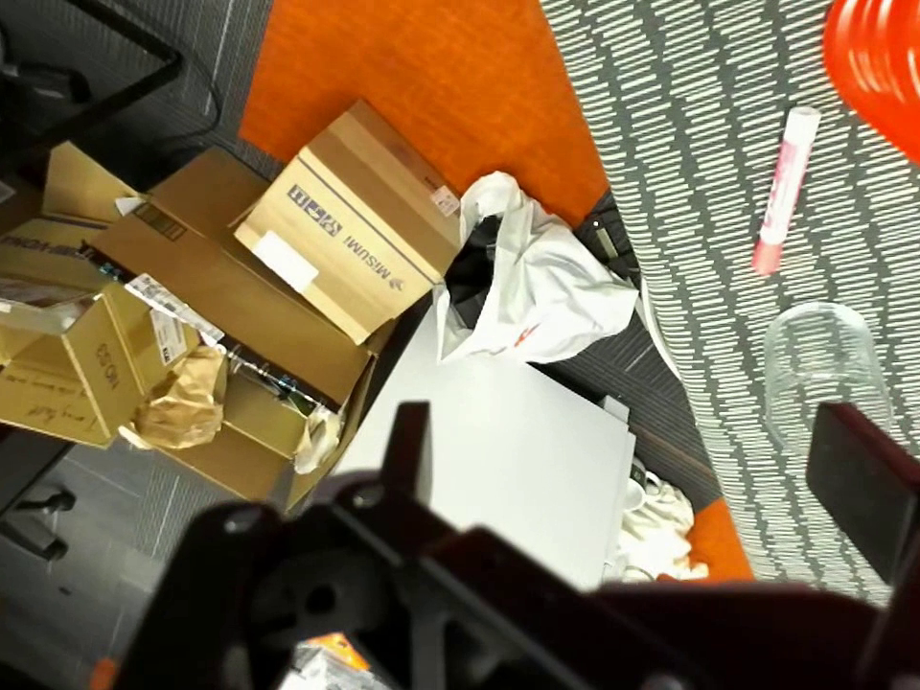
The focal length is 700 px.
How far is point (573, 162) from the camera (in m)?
1.159
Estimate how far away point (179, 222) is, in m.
1.185
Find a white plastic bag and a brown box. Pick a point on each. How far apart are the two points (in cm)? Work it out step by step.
White plastic bag: pixel (560, 303), depth ~ 122.2 cm
Brown box: pixel (351, 226), depth ~ 110.5 cm
Gap in the image plane ~ 35.9 cm
Depth gap = 122.2 - 110.5 = 11.7 cm
Straight-line distance = sqrt(gap in the image plane**2 + depth gap**2) = sqrt(35.9**2 + 11.7**2) = 37.8 cm
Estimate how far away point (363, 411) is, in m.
1.151
